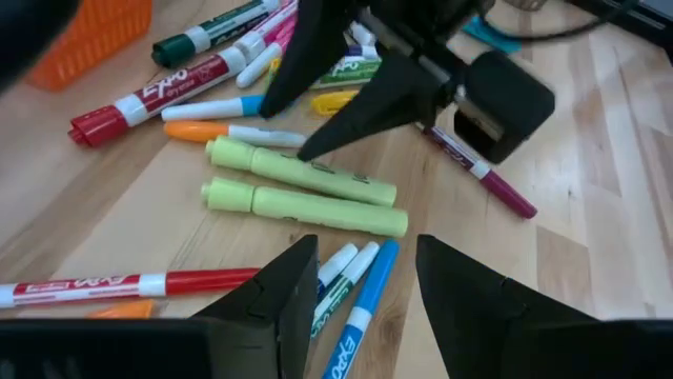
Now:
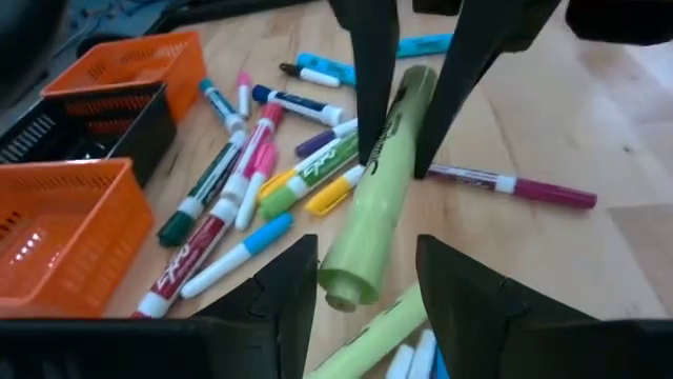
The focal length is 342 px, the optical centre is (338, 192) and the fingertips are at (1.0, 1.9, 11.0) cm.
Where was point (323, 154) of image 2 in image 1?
[346, 62]
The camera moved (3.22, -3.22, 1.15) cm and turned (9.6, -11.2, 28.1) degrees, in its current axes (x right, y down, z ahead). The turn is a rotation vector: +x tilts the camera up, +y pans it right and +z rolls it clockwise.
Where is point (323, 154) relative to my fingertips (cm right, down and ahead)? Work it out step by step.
Match in image 1: (346, 62)
Lens distortion: small
Corrected for the turn = (346, 62) rotated by (-9.6, 11.2, -28.1) degrees = (363, 117)
Shift in x = 363 − 323 = 40 px
Pixels from centre = 363 − 338 = 25 px
Depth = (focal length × move right − pixels from centre × move ahead) ÷ shift = (342 × 3.22 − 25 × 1.15) ÷ 40 = (1101.24 − 28.75) ÷ 40 = 1072.49 ÷ 40 = 26.8 cm
Right of the camera = (x − centre x) × depth ÷ focal length = (323 − 338) × 26.8 ÷ 342 = -1.2 cm
Down from the camera = (y − centre y) × depth ÷ focal length = (154 − 192) × 26.8 ÷ 342 = -3.0 cm
From the fingertips = (right, down, depth) − fingertips = (-1.2, -3.0, 26.8) − (1.0, 1.9, 11.0) = (-2.2, -4.9, 15.8) cm
Between the fingers? no
